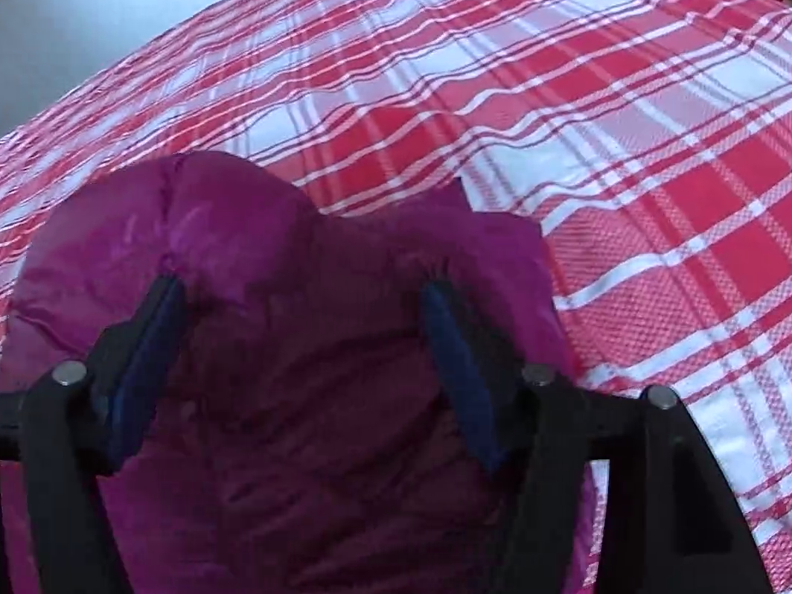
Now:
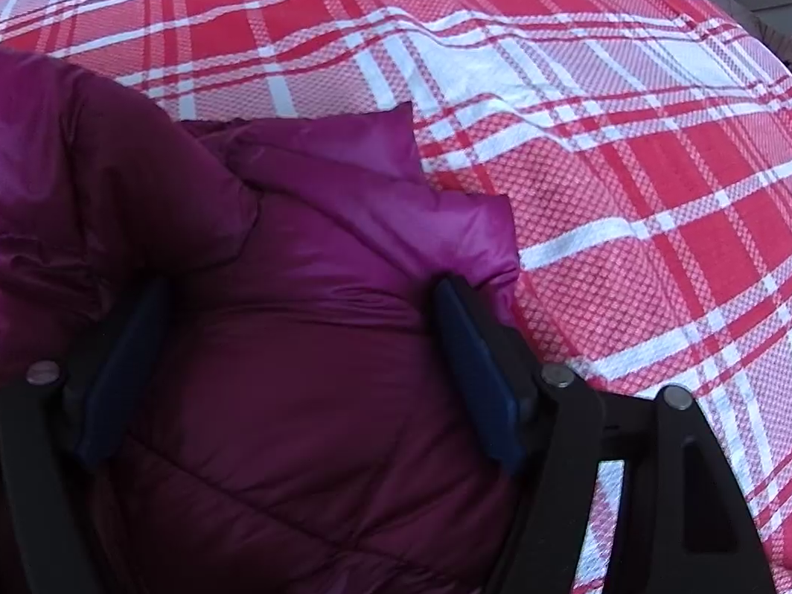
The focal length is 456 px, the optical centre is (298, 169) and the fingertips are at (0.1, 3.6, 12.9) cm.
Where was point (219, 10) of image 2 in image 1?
[356, 154]
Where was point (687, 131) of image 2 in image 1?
[723, 156]
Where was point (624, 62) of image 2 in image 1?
[668, 110]
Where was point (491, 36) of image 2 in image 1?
[554, 127]
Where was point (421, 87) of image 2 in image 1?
[500, 189]
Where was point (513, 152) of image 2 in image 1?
[564, 223]
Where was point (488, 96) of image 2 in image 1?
[545, 184]
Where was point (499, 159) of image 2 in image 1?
[554, 231]
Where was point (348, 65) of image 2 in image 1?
[450, 183]
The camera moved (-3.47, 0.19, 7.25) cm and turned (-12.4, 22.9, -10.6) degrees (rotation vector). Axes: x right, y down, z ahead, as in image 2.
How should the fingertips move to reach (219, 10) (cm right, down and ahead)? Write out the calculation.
Same point in image 1: (356, 154)
Lens distortion: too large to triangulate
Estimated depth: about 23.1 cm
Right of the camera: about -4.3 cm
Down from the camera: about -8.5 cm
Offset = (right, down, depth) - fingertips = (-4.3, -8.5, 23.1) - (0.1, 3.6, 12.9) = (-4.4, -12.1, 10.2) cm
Would the fingertips close on that exact spot? no
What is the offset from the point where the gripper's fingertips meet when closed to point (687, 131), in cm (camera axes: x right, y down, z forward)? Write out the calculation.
Same point in image 1: (723, 156)
Lens distortion: too large to triangulate
Estimated depth: about 14.5 cm
Right of the camera: about 17.0 cm
Down from the camera: about -1.7 cm
Offset = (right, down, depth) - fingertips = (17.0, -1.7, 14.5) - (0.1, 3.6, 12.9) = (16.9, -5.3, 1.6) cm
Would the fingertips close on that exact spot? no
